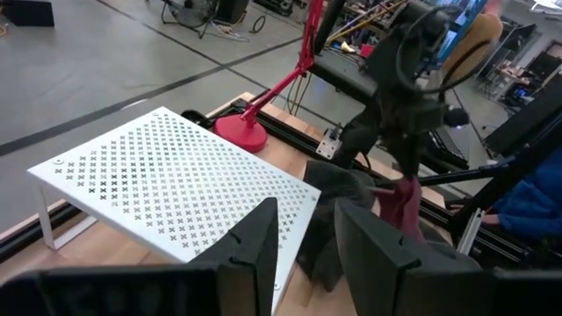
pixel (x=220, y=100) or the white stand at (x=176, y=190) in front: white stand at (x=176, y=190)
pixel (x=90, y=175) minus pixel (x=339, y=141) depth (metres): -0.36
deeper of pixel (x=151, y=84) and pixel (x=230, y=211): pixel (x=151, y=84)
